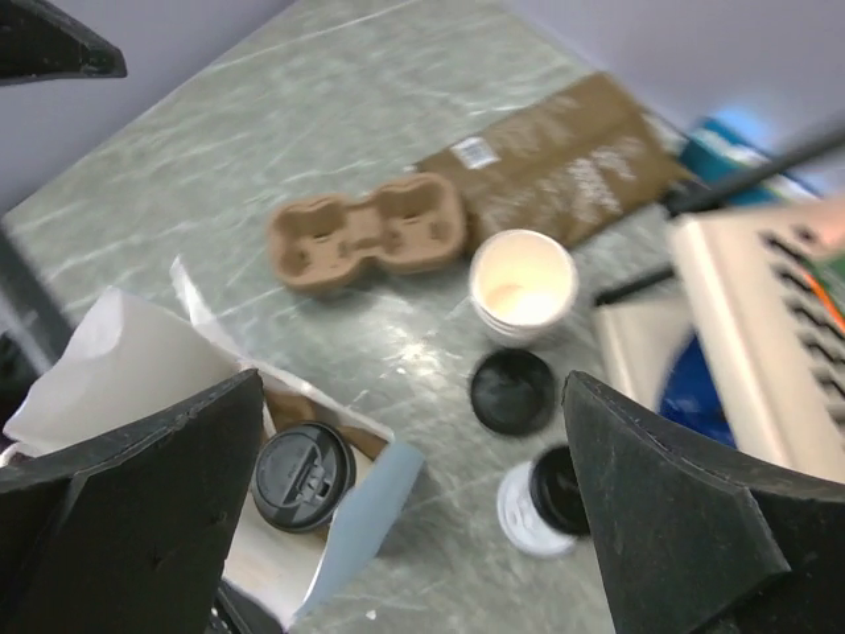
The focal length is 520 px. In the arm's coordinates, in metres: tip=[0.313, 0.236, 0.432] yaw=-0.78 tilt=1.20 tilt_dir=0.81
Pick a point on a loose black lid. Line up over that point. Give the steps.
Loose black lid: pixel (512, 391)
Spot straight below the gripper: (456, 461)
Error right in the picture ≈ 0.061 m
Error up in the picture ≈ 0.070 m
Picture right, in the arm's axes = (cos(yaw), sin(yaw)) = (cos(-0.78), sin(-0.78)) = (0.711, -0.703)
Picture up, in the arm's axes = (-sin(yaw), cos(yaw)) = (0.703, 0.711)
Move = error right × picture right + error up × picture up = 0.061 × (0.711, -0.703) + 0.070 × (0.703, 0.711) = (0.093, 0.007) m
Target = tip + move = (0.313, 0.236) + (0.093, 0.007) = (0.406, 0.243) m
Distance to move = √(0.093² + 0.007²) = 0.093 m
Lined up before moving (within 0.02 m)? 0.093 ≥ 0.02, so no
